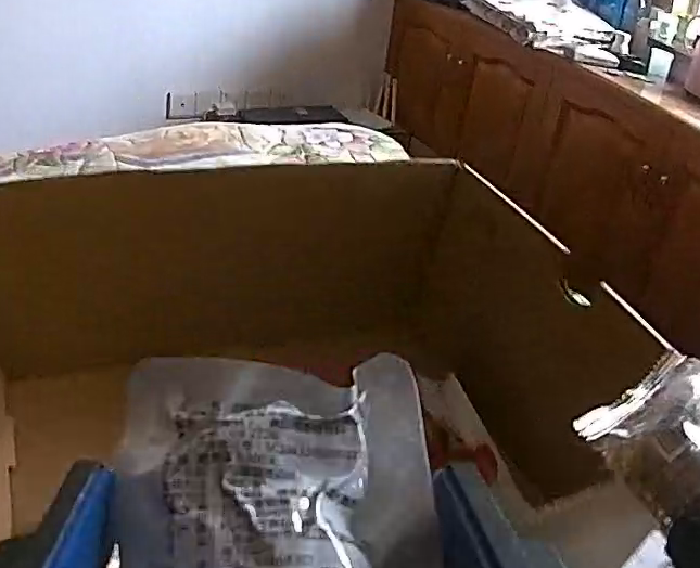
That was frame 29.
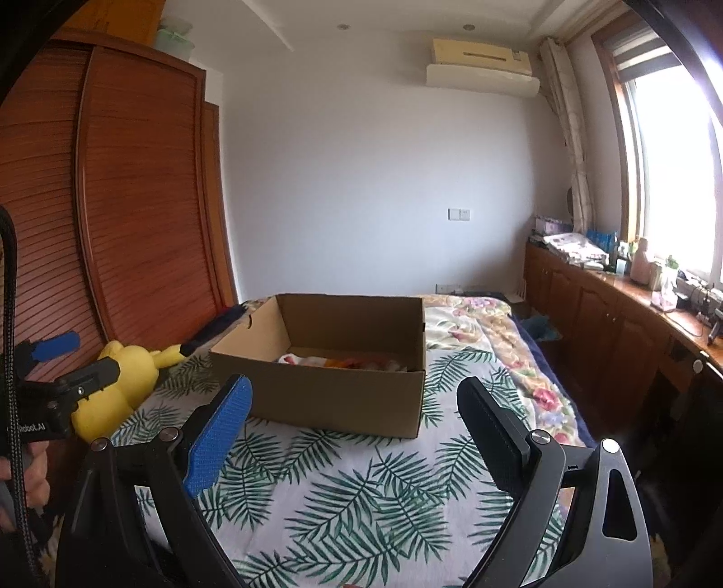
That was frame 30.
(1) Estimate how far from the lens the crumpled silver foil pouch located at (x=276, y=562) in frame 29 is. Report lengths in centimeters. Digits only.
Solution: 10
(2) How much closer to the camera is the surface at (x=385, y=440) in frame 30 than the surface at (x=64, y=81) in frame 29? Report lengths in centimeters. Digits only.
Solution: 145
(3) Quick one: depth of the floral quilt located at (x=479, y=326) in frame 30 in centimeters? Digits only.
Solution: 118
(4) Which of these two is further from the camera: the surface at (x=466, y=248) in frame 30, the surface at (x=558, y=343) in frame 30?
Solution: surface at (x=466, y=248) in frame 30
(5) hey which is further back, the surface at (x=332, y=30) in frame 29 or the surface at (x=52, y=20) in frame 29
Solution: surface at (x=332, y=30) in frame 29
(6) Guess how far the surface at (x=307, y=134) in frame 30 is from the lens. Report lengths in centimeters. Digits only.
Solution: 190
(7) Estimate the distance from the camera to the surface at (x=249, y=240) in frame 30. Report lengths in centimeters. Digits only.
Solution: 231
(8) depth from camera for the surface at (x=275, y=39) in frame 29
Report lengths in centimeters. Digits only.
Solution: 206
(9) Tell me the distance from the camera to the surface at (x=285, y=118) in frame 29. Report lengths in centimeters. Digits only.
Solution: 215
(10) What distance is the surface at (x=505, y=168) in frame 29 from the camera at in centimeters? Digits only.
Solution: 186
